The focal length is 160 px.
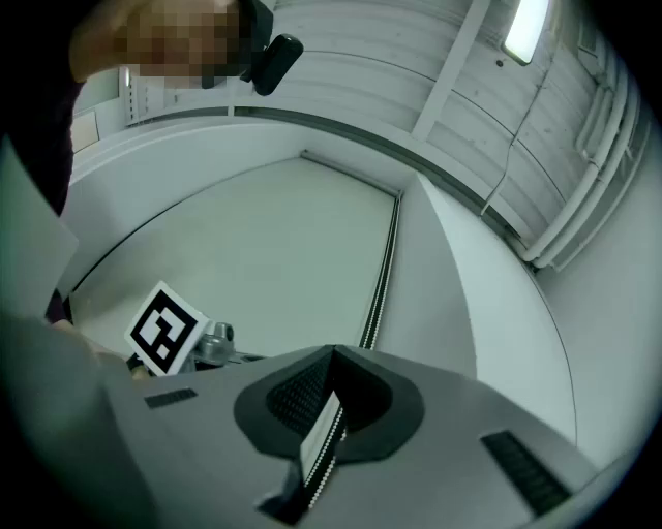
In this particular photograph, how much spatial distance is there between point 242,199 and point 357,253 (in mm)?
471

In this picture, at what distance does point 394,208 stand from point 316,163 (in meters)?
0.652

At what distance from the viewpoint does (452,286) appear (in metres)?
0.169

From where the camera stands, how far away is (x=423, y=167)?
977 millimetres

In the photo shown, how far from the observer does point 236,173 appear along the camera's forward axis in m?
0.642

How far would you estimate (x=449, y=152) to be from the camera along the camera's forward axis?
0.905 metres

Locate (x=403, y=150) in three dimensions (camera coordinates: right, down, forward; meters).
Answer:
(0.528, -0.848, 0.945)

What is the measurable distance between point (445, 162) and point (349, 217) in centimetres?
91.2

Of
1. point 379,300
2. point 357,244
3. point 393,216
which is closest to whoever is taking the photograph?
point 379,300

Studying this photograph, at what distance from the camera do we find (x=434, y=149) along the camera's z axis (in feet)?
2.684

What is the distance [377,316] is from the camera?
0.361 meters

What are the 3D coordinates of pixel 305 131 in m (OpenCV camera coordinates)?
(-0.193, -0.972, 0.929)

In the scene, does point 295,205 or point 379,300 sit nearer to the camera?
point 379,300

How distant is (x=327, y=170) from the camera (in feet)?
3.193

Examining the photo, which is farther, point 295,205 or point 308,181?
point 308,181

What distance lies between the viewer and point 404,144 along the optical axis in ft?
2.889

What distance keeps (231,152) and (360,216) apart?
667 mm

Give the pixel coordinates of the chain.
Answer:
[383,279]
